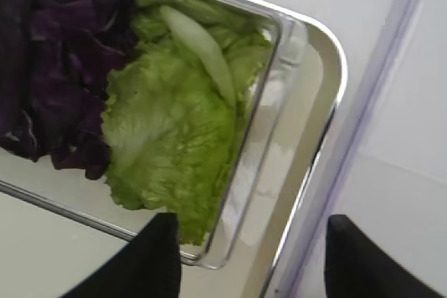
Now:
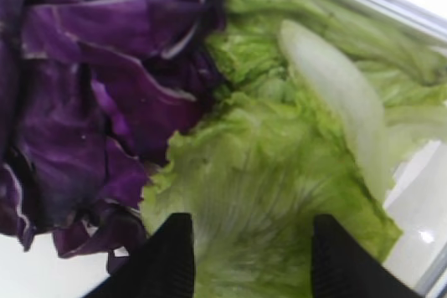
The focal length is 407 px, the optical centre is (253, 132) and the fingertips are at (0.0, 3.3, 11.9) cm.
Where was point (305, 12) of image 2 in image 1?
[174, 1]
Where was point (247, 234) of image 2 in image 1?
[162, 134]
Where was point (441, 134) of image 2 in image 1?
[258, 63]
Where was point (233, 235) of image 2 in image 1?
[155, 136]
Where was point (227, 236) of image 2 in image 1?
[152, 137]
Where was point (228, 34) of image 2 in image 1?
[140, 19]
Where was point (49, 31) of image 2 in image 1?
[45, 22]
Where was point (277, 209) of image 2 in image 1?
[176, 115]
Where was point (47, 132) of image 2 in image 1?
[46, 86]
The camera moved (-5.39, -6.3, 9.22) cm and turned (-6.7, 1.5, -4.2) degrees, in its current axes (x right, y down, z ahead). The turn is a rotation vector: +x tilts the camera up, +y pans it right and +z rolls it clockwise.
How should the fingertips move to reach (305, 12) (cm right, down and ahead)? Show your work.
Same point in image 1: (174, 1)
Lens distortion: small
With the camera's turn undone = (174, 1) rotated by (6.7, -1.5, 4.2) degrees = (171, -61)
Disparity in x = 171 - 305 = -134 px
Pixels from centre = 171 - 253 = -82 px
Depth = (focal length × move right - pixels from centre × move ahead) / disparity = (407 × (-5.39) - (-82) × 9.22) / (-134) = (-2193.73 - (-756.04)) / (-134) = -1437.69 / (-134) = 10.7 cm
Right of the camera = (x - centre x) × depth / focal length = (305 - 253) × 10.7 / 407 = 1.4 cm
Down from the camera = (y - centre y) × depth / focal length = (12 - 132) × 10.7 / 407 = -3.2 cm
Offset = (right, down, depth) - fingertips = (1.4, -3.2, 10.7) - (0.0, 3.3, 11.9) = (1.4, -6.5, -1.2) cm
Is that point where the fingertips would close? no
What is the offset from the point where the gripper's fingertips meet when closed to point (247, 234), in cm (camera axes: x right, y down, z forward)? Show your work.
Same point in image 1: (162, 134)
Lens distortion: small
With the camera's turn undone = (162, 134) rotated by (6.7, -1.5, 4.2) degrees = (152, 79)
Disparity in y = 79 - 234 = -155 px
Pixels from centre = 79 - 132 = -53 px
Depth = (focal length × move down - pixels from centre × move ahead) / disparity = (407 × (-6.3) - (-53) × 9.22) / (-155) = (-2564.1 - (-488.66)) / (-155) = -2075.44 / (-155) = 13.4 cm
Right of the camera = (x - centre x) × depth / focal length = (247 - 253) × 13.4 / 407 = -0.2 cm
Down from the camera = (y - centre y) × depth / focal length = (234 - 132) × 13.4 / 407 = 3.4 cm
Offset = (right, down, depth) - fingertips = (-0.2, 3.4, 13.4) - (0.0, 3.3, 11.9) = (-0.2, 0.1, 1.5) cm
Is that point where the fingertips would close? maybe
